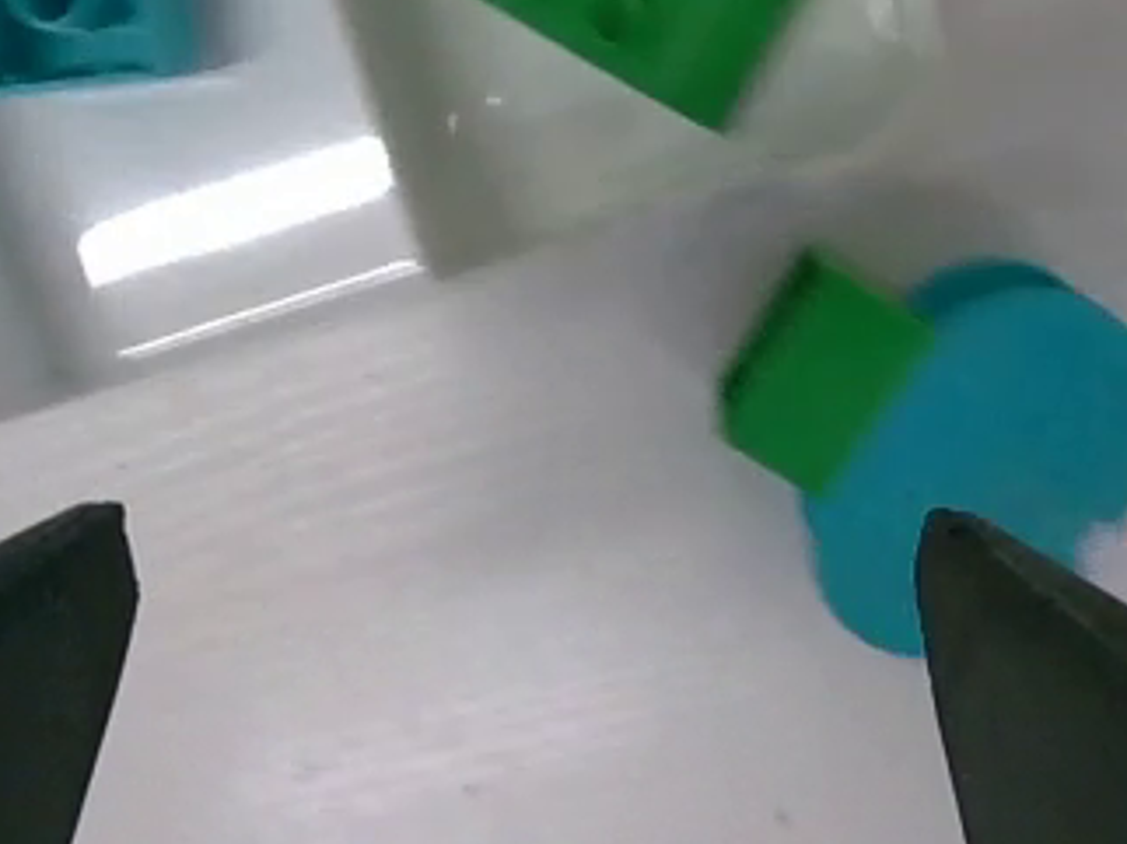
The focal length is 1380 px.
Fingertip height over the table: 95 mm
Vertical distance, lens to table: 235 mm
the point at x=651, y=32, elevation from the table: 22 mm
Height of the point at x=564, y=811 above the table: 0 mm
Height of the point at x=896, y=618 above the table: 31 mm
